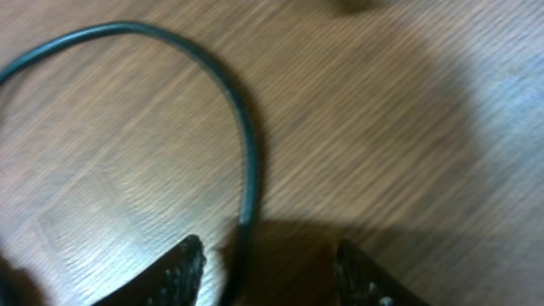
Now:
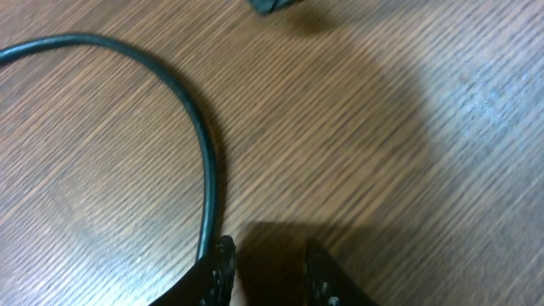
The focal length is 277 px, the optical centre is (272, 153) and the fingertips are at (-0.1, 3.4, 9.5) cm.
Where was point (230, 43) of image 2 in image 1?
[270, 32]
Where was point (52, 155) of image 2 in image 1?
[101, 139]
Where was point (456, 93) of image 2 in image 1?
[506, 84]
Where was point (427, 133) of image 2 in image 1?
[472, 125]
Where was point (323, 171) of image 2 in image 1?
[362, 160]
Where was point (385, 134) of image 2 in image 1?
[428, 126]
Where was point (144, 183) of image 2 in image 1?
[186, 167]
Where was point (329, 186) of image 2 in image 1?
[368, 176]
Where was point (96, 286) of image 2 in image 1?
[140, 263]
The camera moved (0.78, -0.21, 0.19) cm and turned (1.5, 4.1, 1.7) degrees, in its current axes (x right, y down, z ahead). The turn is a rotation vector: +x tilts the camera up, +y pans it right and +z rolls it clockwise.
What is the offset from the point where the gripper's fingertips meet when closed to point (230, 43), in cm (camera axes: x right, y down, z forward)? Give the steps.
Same point in image 1: (270, 32)
Lens distortion: small
With the camera's turn undone = (270, 32) rotated by (-1.5, -4.1, -1.7) degrees = (247, 41)
Parallax in x = 247 - 230 = 17 px
Pixels from centre = 247 - 272 = -25 px
Depth = (focal length × move right - pixels from centre × move ahead) / parallax = (277 × 0.78 - (-25) × 0.19) / 17 = (216.06 - (-4.75)) / 17 = 220.81 / 17 = 13.0 cm
Right of the camera = (x - centre x) × depth / focal length = (230 - 272) × 13.0 / 277 = -2.0 cm
Down from the camera = (y - centre y) × depth / focal length = (43 - 153) × 13.0 / 277 = -5.2 cm
From the fingertips = (right, down, depth) - fingertips = (-2.0, -5.2, 13.0) - (-0.1, 3.4, 9.5) = (-1.9, -8.6, 3.5) cm
Between the fingers? no
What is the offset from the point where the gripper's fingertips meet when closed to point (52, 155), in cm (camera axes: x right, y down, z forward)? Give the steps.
Same point in image 1: (101, 139)
Lens distortion: small, but the shift is too small to rely on once the turn is undone
Depth by eye ≈ 12.2 cm
Right of the camera ≈ -9.9 cm
Down from the camera ≈ 0.1 cm
From the fingertips = (right, down, depth) - fingertips = (-9.9, 0.1, 12.2) - (-0.1, 3.4, 9.5) = (-9.8, -3.3, 2.7) cm
Between the fingers? no
